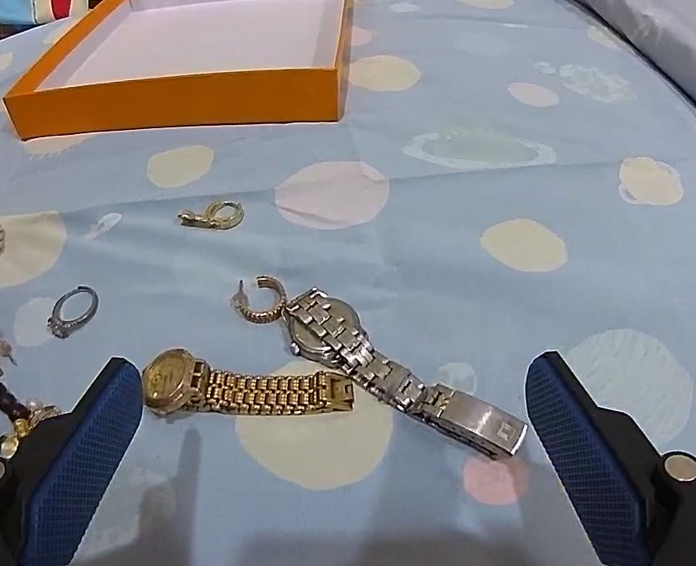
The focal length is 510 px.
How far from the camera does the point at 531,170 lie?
226 mm

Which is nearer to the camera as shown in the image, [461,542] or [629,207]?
[461,542]

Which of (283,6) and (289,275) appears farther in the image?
(283,6)

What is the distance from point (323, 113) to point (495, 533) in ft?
0.683

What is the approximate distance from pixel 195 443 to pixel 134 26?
36.5cm

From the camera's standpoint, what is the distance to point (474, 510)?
0.440 feet

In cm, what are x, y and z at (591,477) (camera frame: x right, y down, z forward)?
(4.6, 3.8, 8.4)

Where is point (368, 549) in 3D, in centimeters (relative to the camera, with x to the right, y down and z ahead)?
(0.6, 7.4, 12.9)

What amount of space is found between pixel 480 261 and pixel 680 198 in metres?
0.117

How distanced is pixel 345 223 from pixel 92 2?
1.492 ft

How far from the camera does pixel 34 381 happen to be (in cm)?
16.5

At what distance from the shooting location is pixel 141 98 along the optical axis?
0.814 ft

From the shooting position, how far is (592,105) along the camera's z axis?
263 mm

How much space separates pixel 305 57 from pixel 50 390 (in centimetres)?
25.0

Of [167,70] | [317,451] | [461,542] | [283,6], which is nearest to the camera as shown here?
[461,542]

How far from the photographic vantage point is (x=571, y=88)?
275mm

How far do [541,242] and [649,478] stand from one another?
0.139m

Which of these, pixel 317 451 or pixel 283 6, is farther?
pixel 283 6

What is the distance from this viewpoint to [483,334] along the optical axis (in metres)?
0.171

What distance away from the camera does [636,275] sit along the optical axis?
18.3 centimetres

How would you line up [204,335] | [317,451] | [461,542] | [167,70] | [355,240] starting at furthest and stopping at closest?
[167,70] > [355,240] > [204,335] > [317,451] > [461,542]

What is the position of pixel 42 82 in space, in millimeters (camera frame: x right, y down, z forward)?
(-203, -127, 276)

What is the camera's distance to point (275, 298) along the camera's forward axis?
18.7cm
